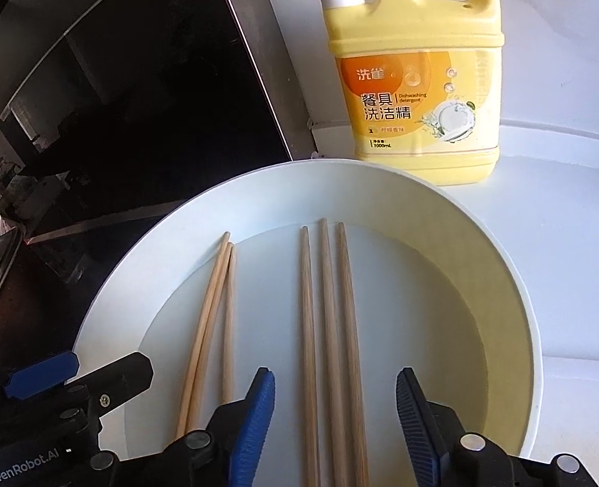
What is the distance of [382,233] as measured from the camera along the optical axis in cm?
24.3

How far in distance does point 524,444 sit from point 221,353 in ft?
0.634

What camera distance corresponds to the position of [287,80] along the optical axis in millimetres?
318

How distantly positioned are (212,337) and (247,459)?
0.163 meters

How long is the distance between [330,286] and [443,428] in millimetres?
153

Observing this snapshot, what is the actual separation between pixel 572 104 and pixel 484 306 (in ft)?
0.912

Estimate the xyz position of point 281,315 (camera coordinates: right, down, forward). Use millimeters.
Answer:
(-13, 49, 224)

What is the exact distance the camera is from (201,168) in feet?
1.211

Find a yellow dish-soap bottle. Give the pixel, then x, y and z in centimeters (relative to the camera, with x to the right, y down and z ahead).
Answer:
[419,76], at (8.7, -13.2, 22.0)

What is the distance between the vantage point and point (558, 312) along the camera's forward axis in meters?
0.176

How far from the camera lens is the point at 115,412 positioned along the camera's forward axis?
20.0cm

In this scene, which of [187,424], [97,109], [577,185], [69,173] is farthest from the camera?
[69,173]

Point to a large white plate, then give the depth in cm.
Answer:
(510, 312), 13.0 cm

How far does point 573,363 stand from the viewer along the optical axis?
0.144 m

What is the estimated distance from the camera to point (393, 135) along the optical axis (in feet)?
0.872

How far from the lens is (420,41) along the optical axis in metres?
0.197

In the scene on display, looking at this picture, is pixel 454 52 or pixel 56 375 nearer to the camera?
pixel 56 375

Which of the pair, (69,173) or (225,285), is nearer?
(225,285)

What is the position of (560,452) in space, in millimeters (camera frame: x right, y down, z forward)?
(145, 110, 112)
